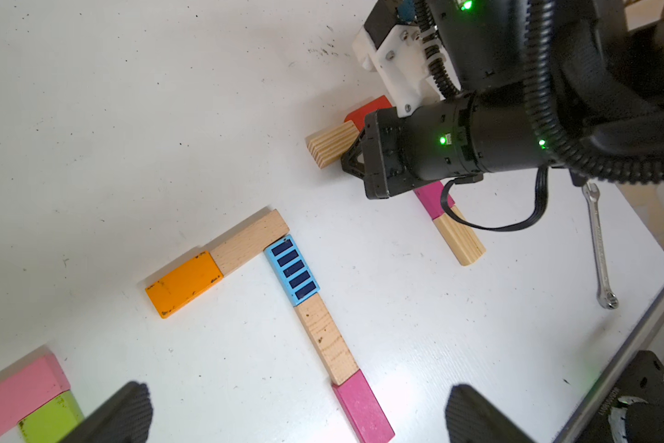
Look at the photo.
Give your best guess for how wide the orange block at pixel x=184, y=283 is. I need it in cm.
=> Best guess: 2.9 cm.
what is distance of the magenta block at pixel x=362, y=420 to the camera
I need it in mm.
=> Depth: 266 mm.
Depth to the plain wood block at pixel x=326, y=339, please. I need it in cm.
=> About 27.7 cm from the camera.
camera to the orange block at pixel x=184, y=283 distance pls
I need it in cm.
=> Looks like 26.1 cm.
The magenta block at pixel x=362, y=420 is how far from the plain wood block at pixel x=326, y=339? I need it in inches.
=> They're about 2.7 in apart.
